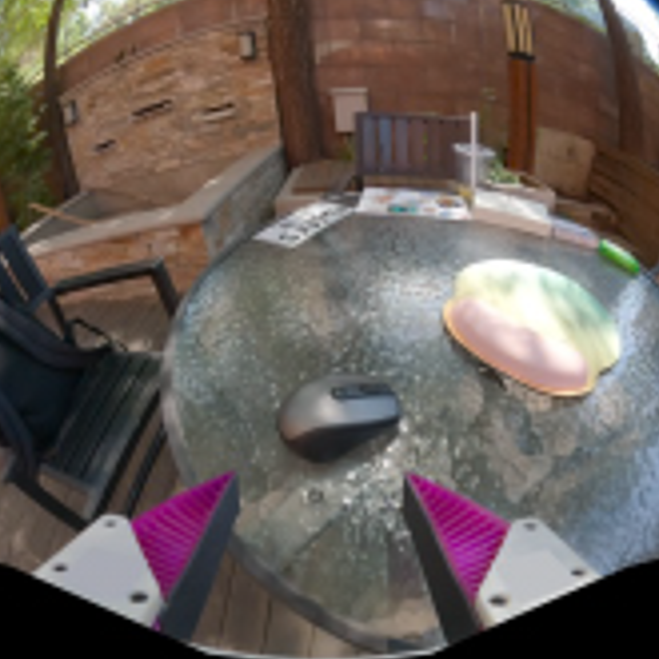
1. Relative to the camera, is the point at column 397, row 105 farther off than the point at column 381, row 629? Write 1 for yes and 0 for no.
1
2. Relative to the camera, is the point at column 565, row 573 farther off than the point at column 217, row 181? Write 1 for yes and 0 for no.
0
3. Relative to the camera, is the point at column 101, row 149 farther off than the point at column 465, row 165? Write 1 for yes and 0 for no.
1
